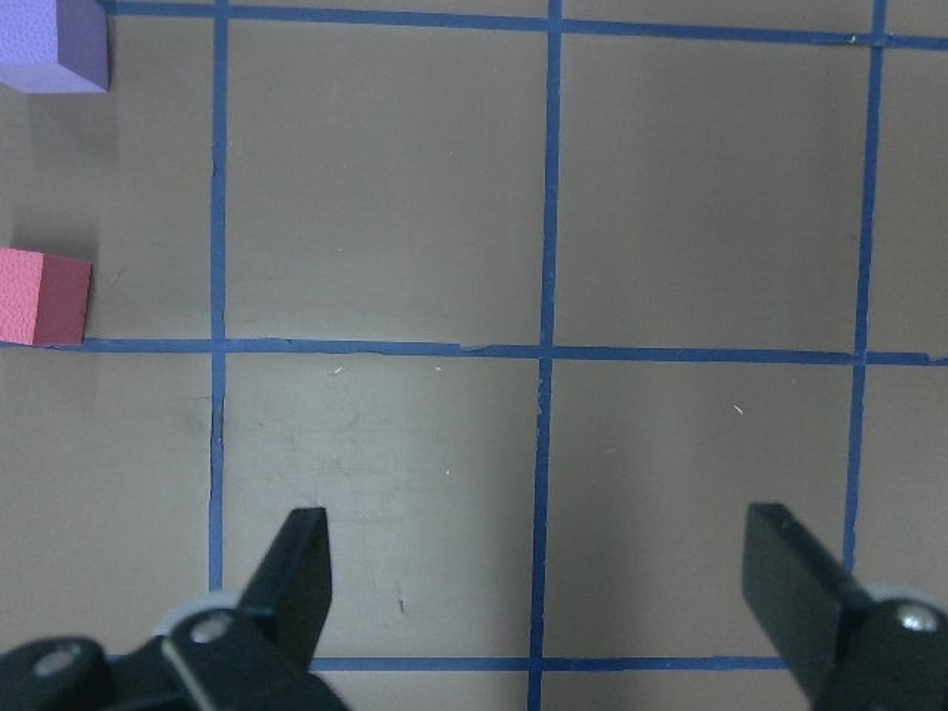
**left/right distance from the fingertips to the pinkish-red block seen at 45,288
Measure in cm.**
Around 30.3 cm to the left.

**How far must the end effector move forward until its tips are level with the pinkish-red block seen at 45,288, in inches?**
Around 11.4 in to go.

